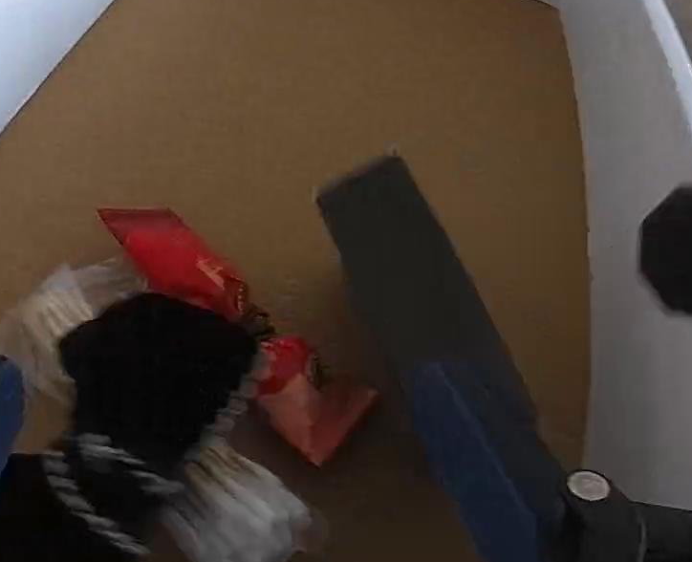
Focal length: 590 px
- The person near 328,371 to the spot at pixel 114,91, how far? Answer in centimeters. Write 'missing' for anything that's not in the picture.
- missing
